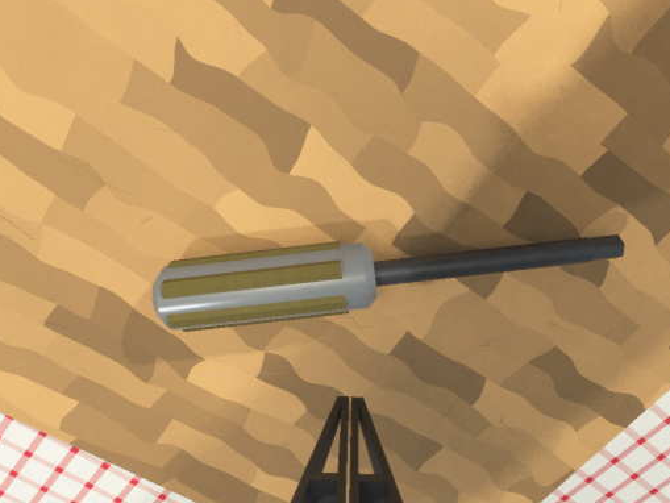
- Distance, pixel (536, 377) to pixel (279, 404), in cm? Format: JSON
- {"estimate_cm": 10.3}
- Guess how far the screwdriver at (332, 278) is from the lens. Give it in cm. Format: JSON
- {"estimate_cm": 13.0}
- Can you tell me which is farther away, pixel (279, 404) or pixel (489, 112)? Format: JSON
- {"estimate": "pixel (279, 404)"}
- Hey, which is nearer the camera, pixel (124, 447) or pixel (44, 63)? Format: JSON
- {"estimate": "pixel (44, 63)"}
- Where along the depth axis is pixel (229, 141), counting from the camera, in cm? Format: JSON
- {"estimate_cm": 13.9}
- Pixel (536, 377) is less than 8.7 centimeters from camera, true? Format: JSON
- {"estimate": false}
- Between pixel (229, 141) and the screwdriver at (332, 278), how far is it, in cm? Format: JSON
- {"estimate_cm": 5.5}
